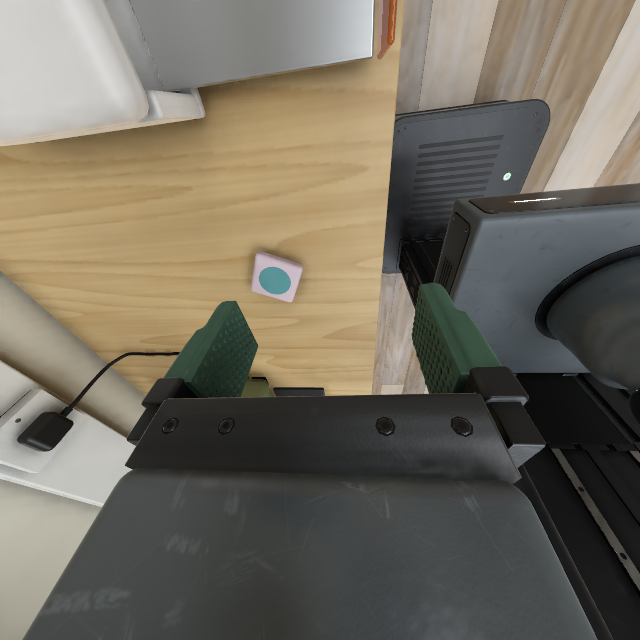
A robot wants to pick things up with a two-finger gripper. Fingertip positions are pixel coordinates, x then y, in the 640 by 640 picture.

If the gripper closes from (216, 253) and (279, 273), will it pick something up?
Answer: No

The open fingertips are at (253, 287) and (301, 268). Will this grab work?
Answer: No

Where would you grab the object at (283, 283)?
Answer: [[246, 266], [306, 285]]

